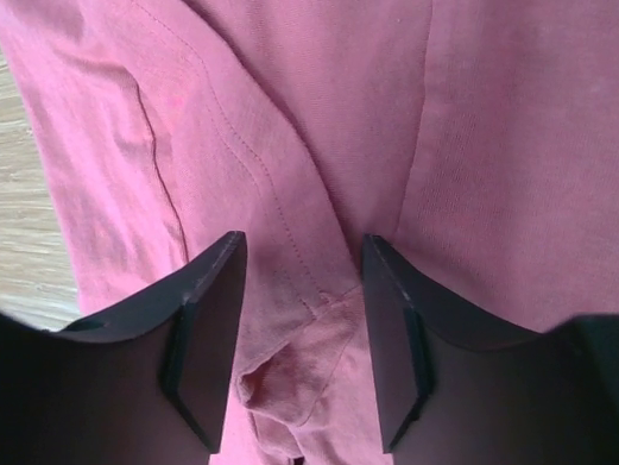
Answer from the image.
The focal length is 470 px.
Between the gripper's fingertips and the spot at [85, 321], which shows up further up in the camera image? the gripper's fingertips
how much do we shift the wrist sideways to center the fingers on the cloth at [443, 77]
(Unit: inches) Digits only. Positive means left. -1.5
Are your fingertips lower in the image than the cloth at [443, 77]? yes
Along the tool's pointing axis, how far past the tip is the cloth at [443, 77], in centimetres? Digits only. 2.2
